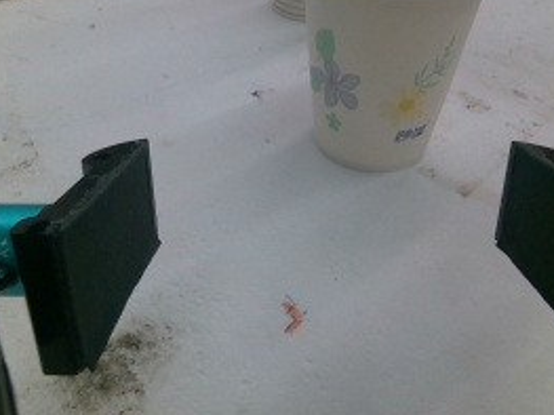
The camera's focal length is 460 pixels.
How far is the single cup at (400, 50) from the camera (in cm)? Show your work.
Physical size ≈ 5.7 cm
Opposite edges: (311, 59), (464, 45)
Size in pixels = sqrt((464 - 311)^2 + (59 - 45)^2) = 154 px
Distance = focal length * physical size / size in pixels = 460 * 5.7 / 154 = 17.0 cm
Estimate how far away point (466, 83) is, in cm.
26.3
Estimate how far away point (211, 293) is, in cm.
14.9
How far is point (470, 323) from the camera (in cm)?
14.2
